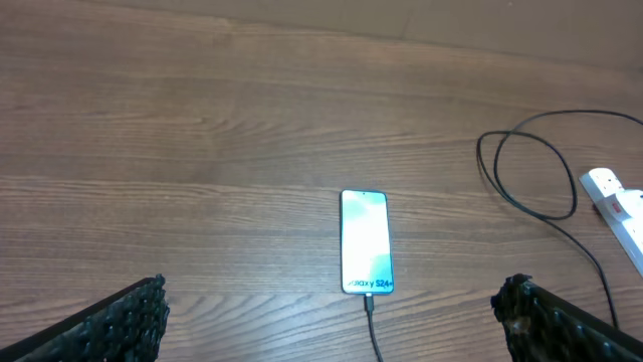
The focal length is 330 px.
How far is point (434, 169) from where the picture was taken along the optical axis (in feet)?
1.911

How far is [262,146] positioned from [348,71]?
0.247 meters

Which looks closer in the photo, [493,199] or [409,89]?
[493,199]

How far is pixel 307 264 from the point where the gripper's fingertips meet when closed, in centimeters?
38.1

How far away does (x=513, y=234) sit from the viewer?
0.553m

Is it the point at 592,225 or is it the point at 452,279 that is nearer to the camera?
the point at 452,279

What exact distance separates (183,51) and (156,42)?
5.2cm

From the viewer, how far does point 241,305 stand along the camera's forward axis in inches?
16.80

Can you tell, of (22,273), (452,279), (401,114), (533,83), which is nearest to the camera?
(22,273)

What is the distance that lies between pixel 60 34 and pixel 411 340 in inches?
29.79

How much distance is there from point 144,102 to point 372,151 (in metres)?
0.391

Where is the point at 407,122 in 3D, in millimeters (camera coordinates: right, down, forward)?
(161, -113, 621)

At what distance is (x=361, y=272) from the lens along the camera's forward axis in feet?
1.543

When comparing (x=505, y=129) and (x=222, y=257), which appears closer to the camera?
(x=222, y=257)

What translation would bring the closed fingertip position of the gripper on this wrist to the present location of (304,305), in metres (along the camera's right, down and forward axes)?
(-0.023, 0.133, 0.346)

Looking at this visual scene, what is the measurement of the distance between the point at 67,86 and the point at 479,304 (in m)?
0.730

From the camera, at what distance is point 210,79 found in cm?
57.9

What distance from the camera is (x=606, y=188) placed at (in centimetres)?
60.5

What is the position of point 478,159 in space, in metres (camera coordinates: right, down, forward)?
(0.294, -0.042, 0.613)

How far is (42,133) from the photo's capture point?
1.572 feet

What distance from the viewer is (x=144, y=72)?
559 millimetres

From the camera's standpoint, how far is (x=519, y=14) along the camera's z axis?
2.272 ft

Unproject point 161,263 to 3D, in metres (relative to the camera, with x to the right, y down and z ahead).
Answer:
(-0.214, 0.109, 0.431)

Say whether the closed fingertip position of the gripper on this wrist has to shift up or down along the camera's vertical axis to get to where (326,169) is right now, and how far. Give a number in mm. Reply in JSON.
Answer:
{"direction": "up", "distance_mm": 54}

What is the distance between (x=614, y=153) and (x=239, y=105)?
2.567 feet

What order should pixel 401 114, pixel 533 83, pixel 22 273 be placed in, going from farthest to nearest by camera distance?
pixel 533 83 > pixel 401 114 > pixel 22 273

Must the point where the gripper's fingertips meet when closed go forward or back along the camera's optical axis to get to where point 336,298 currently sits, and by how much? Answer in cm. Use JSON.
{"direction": "forward", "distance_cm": 35.8}
